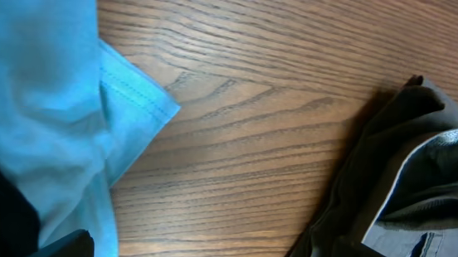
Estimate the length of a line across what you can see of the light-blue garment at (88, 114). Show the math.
Physical size ≈ 9.1 cm
Endpoints: (0, 168), (148, 78)
Size in pixels = √((148 − 0)² + (168 − 78)²) = 173 px
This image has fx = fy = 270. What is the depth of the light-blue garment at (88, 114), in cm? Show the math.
Depth = focal length × physical size ÷ size in pixels = 270 × 9.1 ÷ 173 = 14.2 cm
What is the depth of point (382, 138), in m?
0.218
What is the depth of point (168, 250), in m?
0.206
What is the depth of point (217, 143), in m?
0.190
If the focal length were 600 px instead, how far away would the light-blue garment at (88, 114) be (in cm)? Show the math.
Depth = focal length × physical size ÷ size in pixels = 600 × 9.1 ÷ 173 = 31.6 cm
